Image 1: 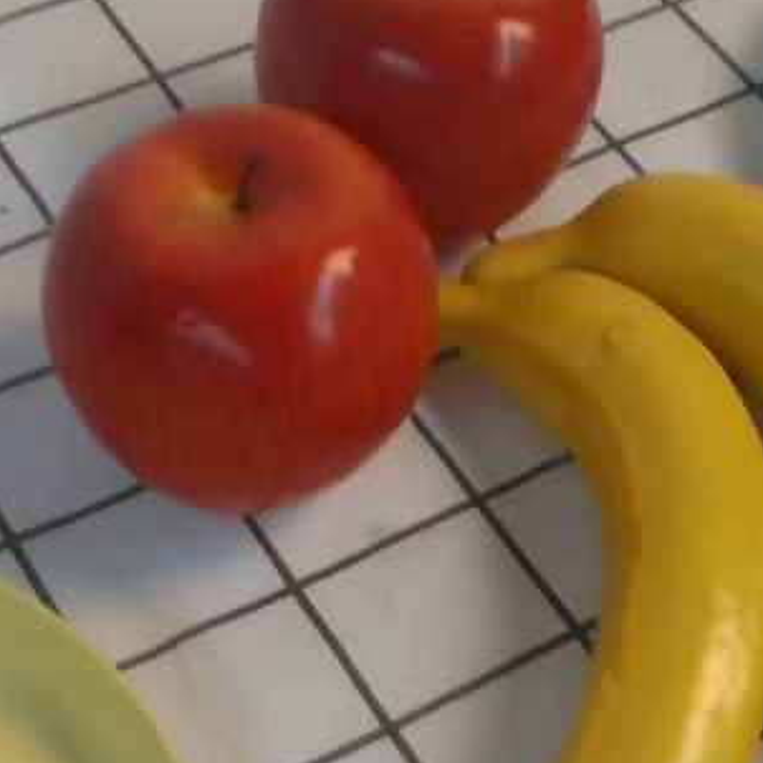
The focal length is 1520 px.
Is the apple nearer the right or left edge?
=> left
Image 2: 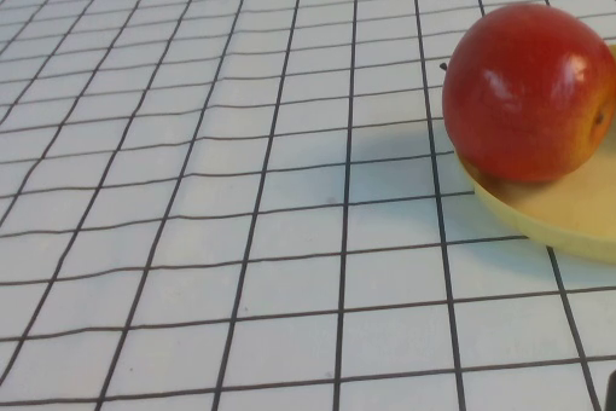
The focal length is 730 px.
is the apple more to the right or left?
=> right
